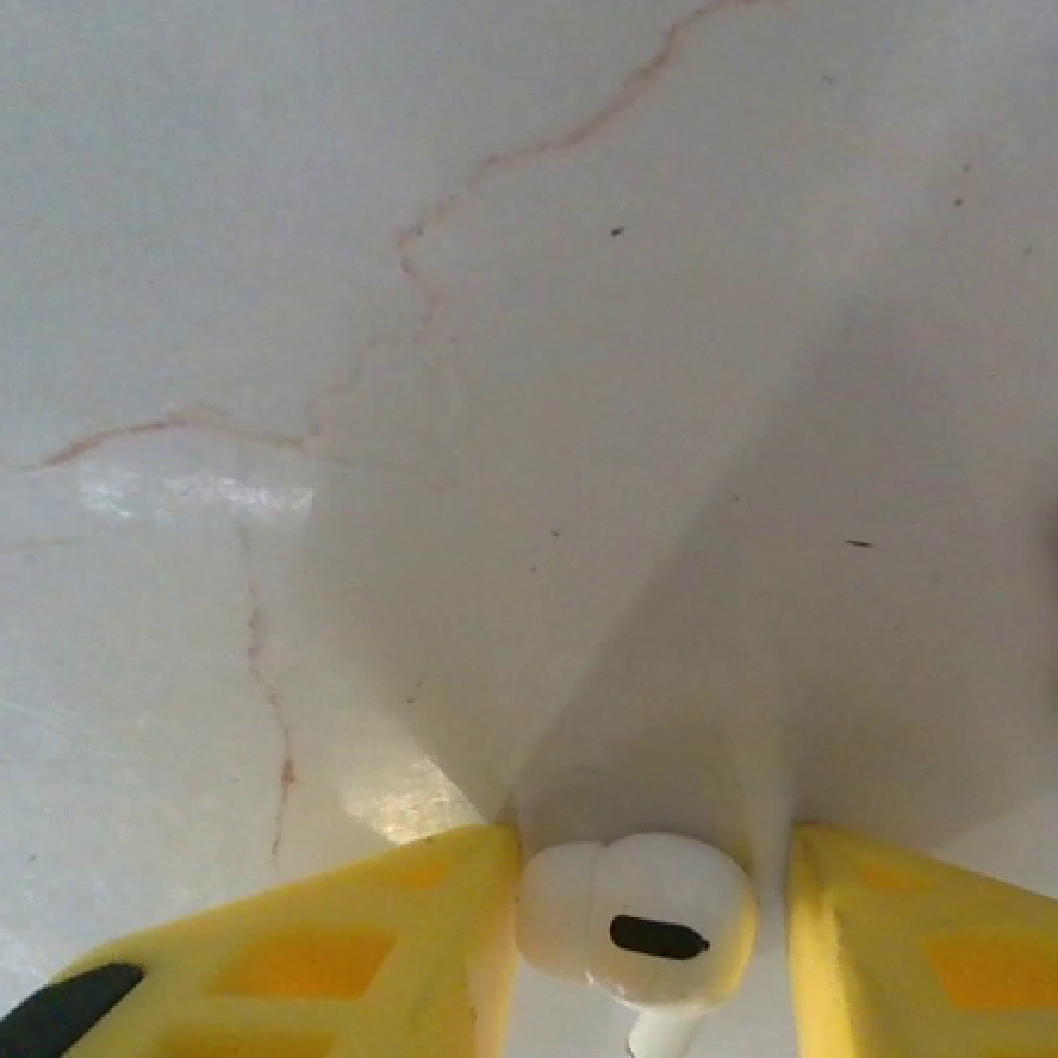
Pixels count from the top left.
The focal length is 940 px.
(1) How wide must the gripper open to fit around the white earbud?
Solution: 20 mm
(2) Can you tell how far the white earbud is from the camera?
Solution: 85 mm
